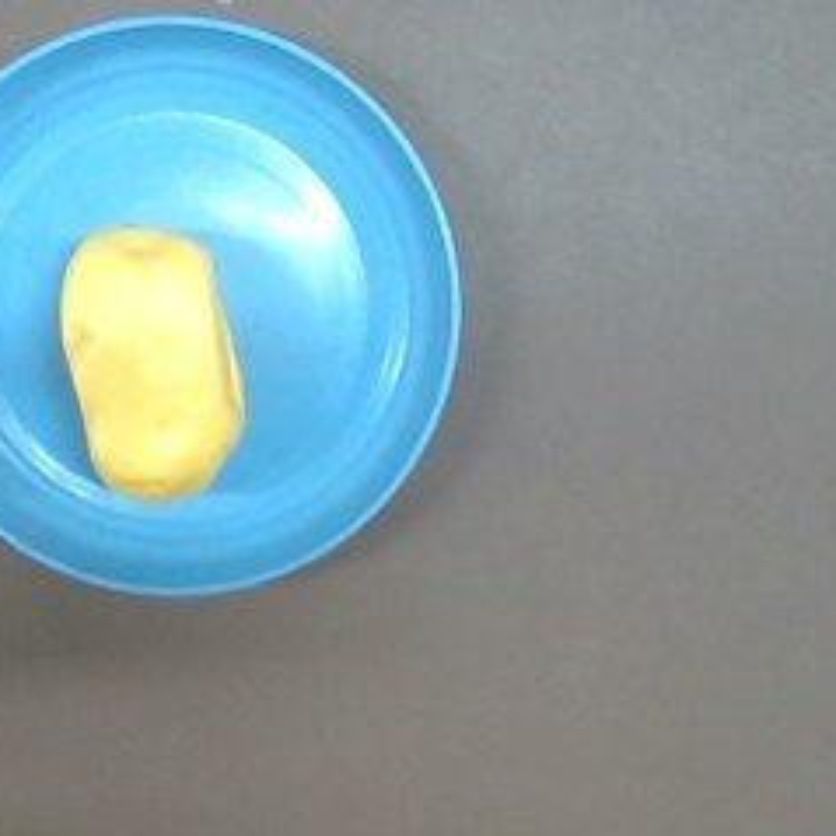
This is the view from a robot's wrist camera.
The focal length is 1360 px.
**Question:** Claim one: the light-blue plate at pixel x=204, y=131 is bigger than the yellow potato. Claim two: the yellow potato is bigger than the light-blue plate at pixel x=204, y=131. Which claim is true, claim two or claim one?
**Answer:** claim one

**Question:** Would a sticker reading 'bigger of the pair' be misplaced if it went on the light-blue plate at pixel x=204, y=131 rather than the yellow potato?
**Answer:** no

**Question:** Which way should the light-blue plate at pixel x=204, y=131 slide to reach the farther side edge of the photo, right or left?
**Answer:** right

